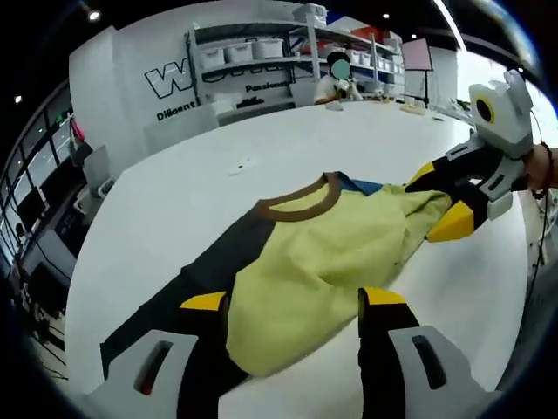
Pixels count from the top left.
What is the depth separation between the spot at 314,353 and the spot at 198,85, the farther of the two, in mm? 1311 millimeters
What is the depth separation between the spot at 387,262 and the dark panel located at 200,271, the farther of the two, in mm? 41 millimeters
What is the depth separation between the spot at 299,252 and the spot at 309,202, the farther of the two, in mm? 94 millimeters
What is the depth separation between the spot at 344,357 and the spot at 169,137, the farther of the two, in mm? 745 millimeters
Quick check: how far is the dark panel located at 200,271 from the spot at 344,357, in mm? 172 millimeters
